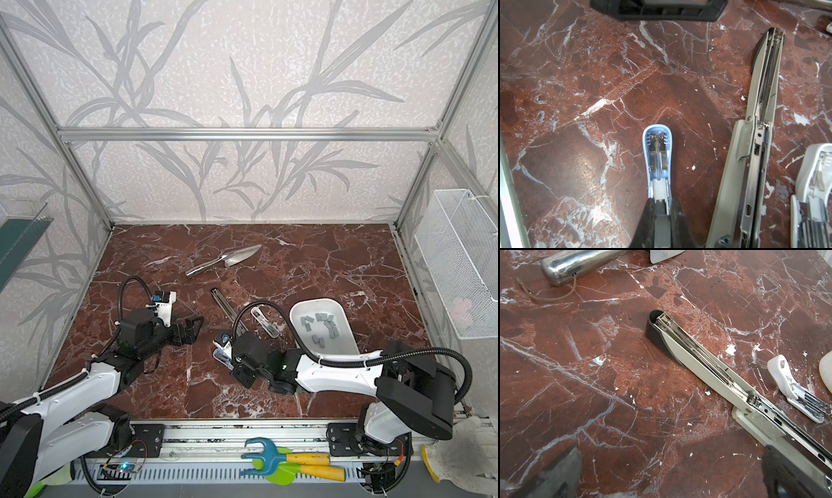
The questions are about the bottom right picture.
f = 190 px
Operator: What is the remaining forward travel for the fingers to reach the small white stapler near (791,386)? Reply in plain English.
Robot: The forward offset of the small white stapler near (791,386) from the gripper's fingertips along the tool axis is 0.131m.
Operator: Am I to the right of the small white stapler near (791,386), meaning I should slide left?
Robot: No
